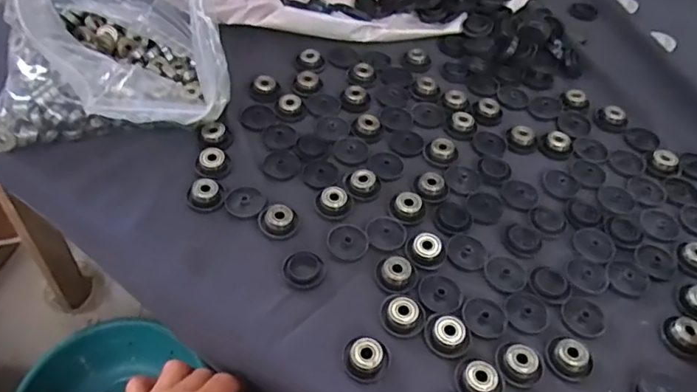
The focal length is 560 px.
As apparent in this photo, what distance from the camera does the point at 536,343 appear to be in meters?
0.419

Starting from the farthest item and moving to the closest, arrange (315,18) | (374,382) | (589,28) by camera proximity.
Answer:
(589,28) → (315,18) → (374,382)

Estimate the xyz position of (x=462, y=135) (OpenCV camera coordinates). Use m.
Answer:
(0.113, -0.060, 0.560)

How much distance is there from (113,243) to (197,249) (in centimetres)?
7.0

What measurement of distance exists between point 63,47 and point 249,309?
12.04 inches

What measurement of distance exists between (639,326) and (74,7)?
60.4cm

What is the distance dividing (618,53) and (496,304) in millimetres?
400

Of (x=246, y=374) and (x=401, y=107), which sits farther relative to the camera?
(x=401, y=107)

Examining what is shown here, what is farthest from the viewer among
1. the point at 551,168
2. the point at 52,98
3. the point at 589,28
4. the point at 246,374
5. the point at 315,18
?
the point at 589,28

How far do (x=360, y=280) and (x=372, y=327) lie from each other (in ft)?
0.129

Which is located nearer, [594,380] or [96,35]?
[594,380]

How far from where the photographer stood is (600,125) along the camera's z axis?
0.595 metres

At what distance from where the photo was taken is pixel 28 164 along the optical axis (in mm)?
495

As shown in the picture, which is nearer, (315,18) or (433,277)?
(433,277)

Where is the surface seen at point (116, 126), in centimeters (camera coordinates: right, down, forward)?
(-21.7, -6.5, 51.6)

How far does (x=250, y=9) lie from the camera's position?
58.6cm

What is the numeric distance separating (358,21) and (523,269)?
0.335 m

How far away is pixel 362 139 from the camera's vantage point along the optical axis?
544 mm

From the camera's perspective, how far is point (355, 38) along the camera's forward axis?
634 mm

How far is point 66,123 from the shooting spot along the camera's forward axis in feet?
1.609

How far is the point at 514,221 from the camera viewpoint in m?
0.492

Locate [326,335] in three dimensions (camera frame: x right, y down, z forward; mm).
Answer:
(-16, 101, 409)

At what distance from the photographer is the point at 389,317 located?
416mm
